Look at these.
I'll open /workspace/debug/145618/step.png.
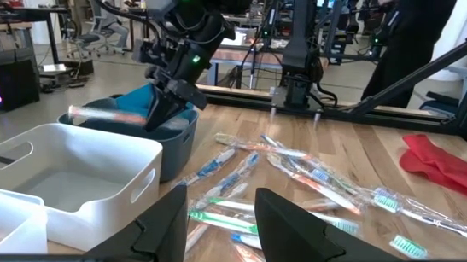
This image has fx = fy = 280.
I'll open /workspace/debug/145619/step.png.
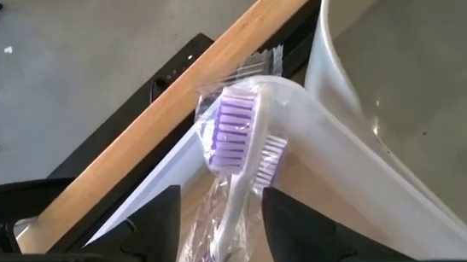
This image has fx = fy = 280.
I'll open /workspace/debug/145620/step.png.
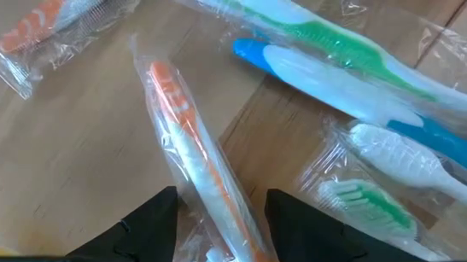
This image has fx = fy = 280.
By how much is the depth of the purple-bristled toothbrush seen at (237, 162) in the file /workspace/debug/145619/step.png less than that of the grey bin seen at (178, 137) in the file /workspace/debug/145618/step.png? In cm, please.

31.0 cm.

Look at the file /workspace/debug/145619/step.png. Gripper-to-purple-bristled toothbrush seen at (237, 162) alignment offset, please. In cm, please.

Right 0.3 cm; up 2.3 cm.

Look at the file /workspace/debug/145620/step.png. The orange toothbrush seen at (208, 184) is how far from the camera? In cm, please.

9.9 cm.

